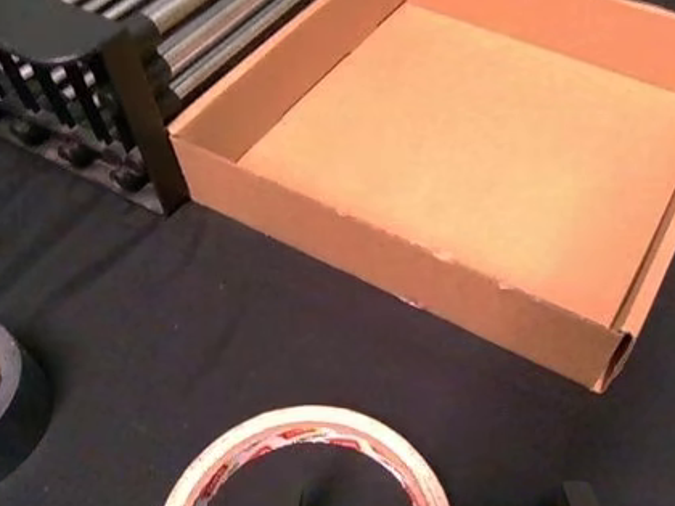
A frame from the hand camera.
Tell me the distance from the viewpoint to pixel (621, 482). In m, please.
Around 0.20 metres.
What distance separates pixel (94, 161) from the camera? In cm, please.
The depth is 32 centimetres.
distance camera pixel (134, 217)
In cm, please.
It's about 30 centimetres away.
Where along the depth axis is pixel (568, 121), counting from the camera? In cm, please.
Somewhere near 32 centimetres.
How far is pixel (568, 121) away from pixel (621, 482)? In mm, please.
Somewhere around 189 millimetres.
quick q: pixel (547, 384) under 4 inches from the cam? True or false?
false
